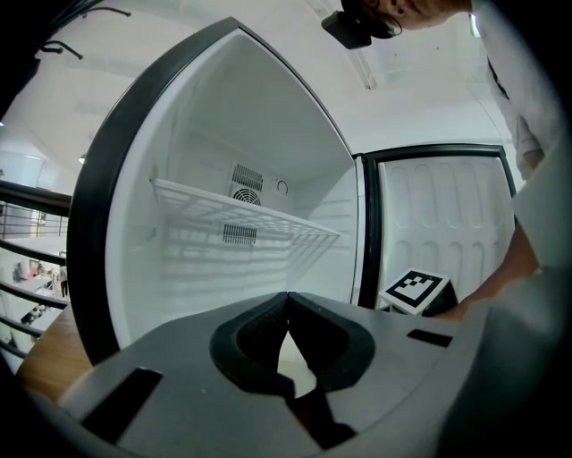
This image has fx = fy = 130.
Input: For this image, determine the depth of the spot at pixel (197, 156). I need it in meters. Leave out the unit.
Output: 0.223
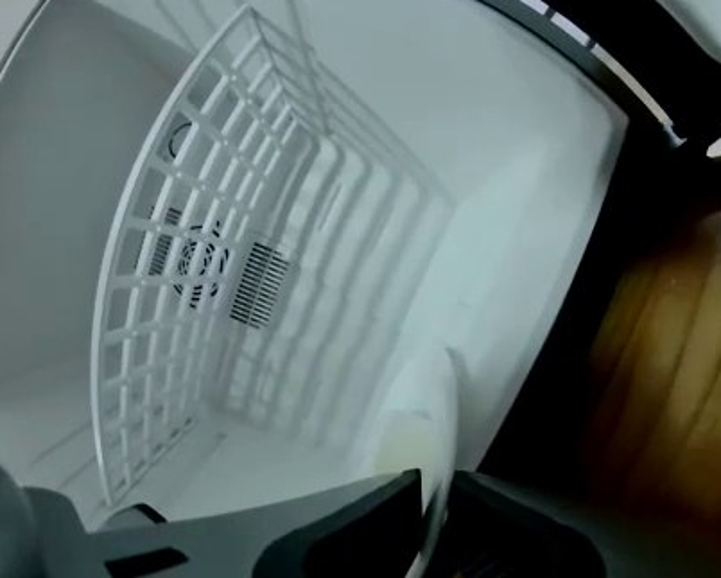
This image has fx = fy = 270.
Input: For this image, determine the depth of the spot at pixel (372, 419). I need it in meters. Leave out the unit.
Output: 0.302
